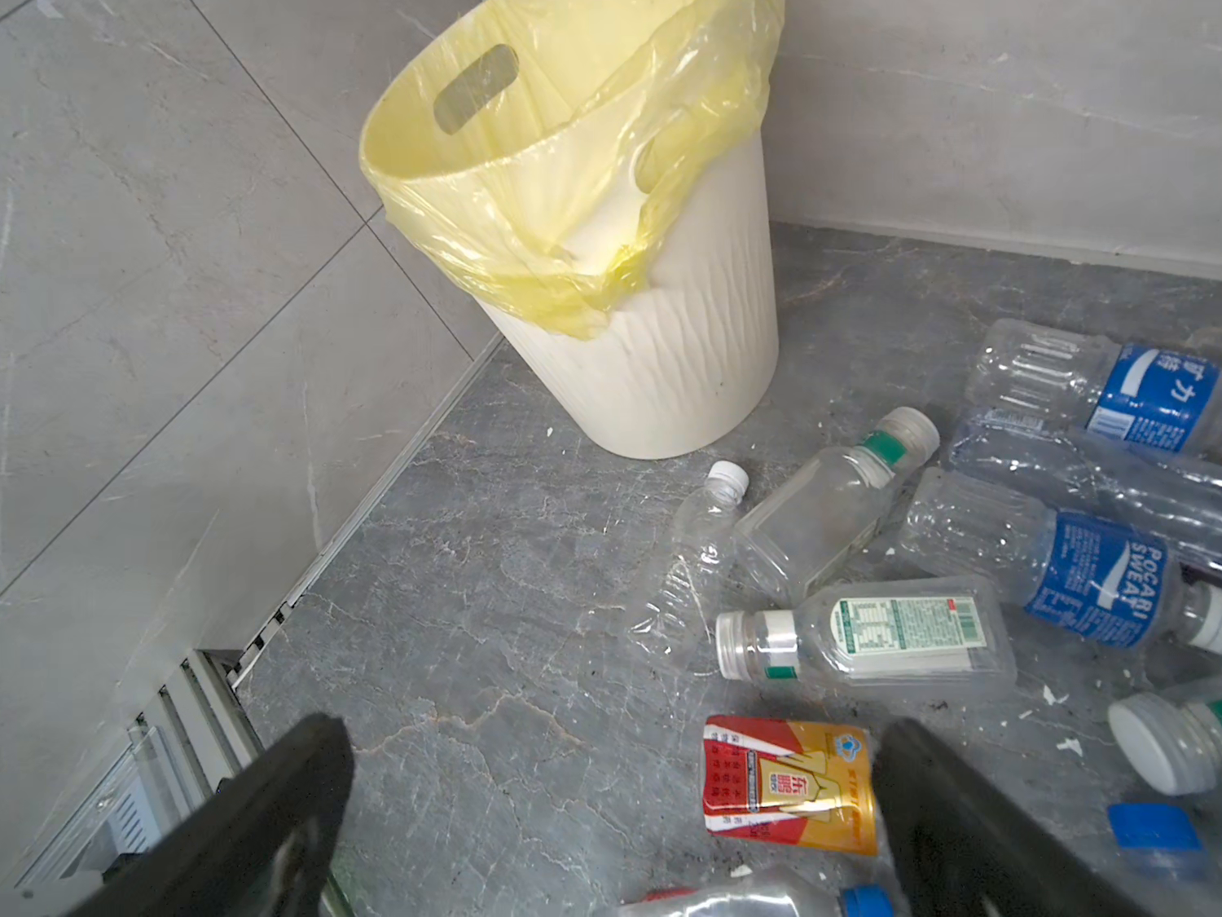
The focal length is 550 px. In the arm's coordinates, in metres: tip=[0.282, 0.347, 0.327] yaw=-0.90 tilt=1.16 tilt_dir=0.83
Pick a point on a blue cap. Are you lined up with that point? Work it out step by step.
Blue cap: at (1148, 826)
Where the gripper would land if lowered vertically: (779, 839)
Gap right in the picture ≈ 0.169 m
Gap up in the picture ≈ 0.001 m
Picture right, in the arm's axes = (cos(yaw), sin(yaw)) = (cos(-0.90), sin(-0.90)) = (0.622, -0.783)
Picture up, in the arm's axes = (-sin(yaw), cos(yaw)) = (0.783, 0.622)
Move = gap right × picture right + gap up × picture up = 0.169 × (0.622, -0.783) + 0.001 × (0.783, 0.622) = (0.106, -0.132) m
New position = tip + move = (0.282, 0.347) + (0.106, -0.132) = (0.388, 0.215) m
Length of the move = √(0.106² + (-0.132)²) = 0.169 m
Lined up (within 0.02 m)? 0.169 ≥ 0.02, so no
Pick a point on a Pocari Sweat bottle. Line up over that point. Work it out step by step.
Pocari Sweat bottle: at (1143, 395)
Where the gripper would land if lowered vertically: (779, 839)
Gap right in the picture ≈ 0.258 m
Gap up in the picture ≈ 0.198 m
Picture right, in the arm's axes = (cos(yaw), sin(yaw)) = (cos(-0.90), sin(-0.90)) = (0.622, -0.783)
Picture up, in the arm's axes = (-sin(yaw), cos(yaw)) = (0.783, 0.622)
Move = gap right × picture right + gap up × picture up = 0.258 × (0.622, -0.783) + 0.198 × (0.783, 0.622) = (0.316, -0.079) m
New position = tip + move = (0.282, 0.347) + (0.316, -0.079) = (0.598, 0.268) m
Length of the move = √(0.316² + (-0.079)²) = 0.326 m
Lined up before the move (within 0.02 m)? 0.326 ≥ 0.02, so no
